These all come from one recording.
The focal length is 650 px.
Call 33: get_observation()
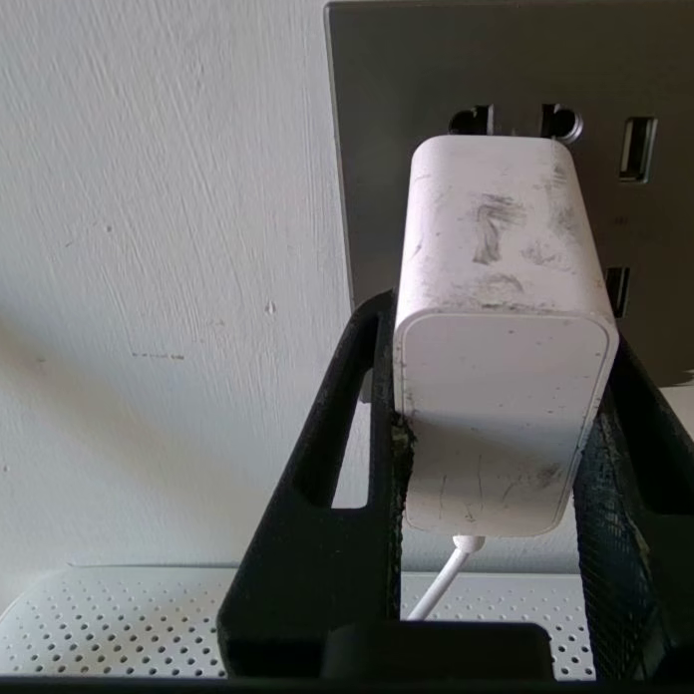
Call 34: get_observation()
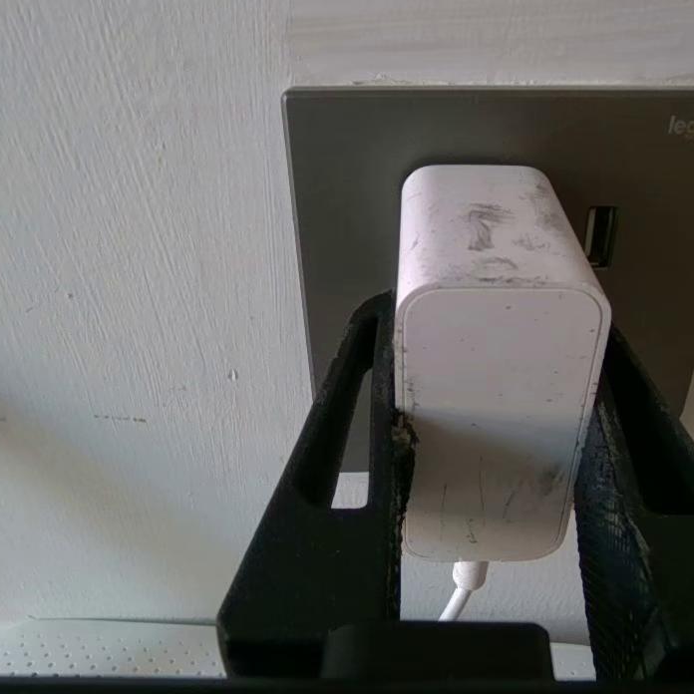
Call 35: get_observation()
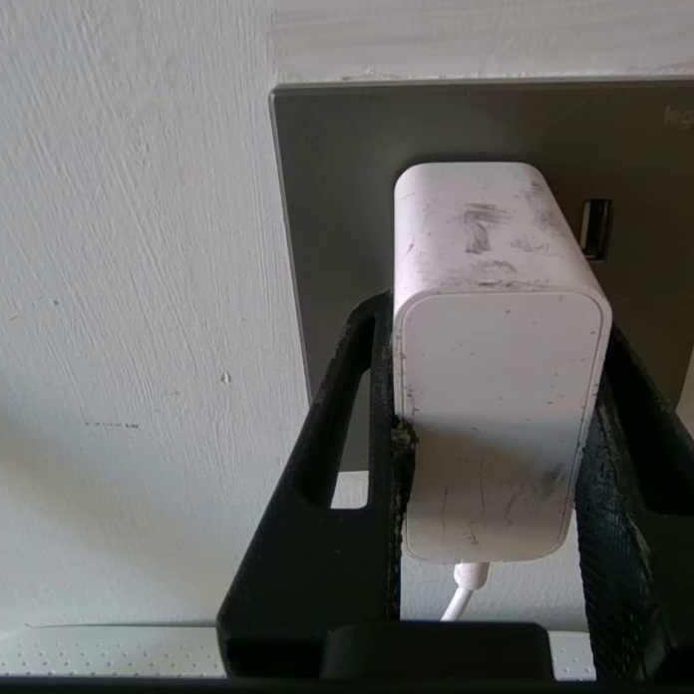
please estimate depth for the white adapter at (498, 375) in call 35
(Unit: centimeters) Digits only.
9.4

